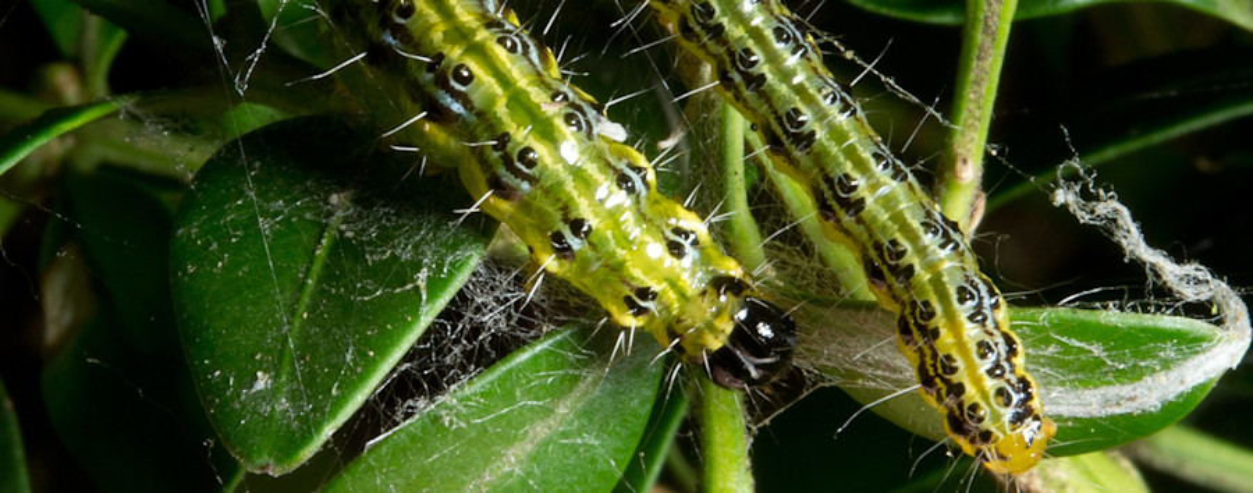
> Measure the straight-line distance from the chewed leaf @ (1065,364) to the spot at pixel (1046,174). Tell me briefly.
I get 0.015 m.
> What's the range from the camera to the chewed leaf @ (1065,364)? Tell me briefly.
The camera is 0.053 m from the chewed leaf @ (1065,364).
> How far is the spot at pixel (966,124) from where the picture was taken? Tell me briefly.
That's 0.055 m.
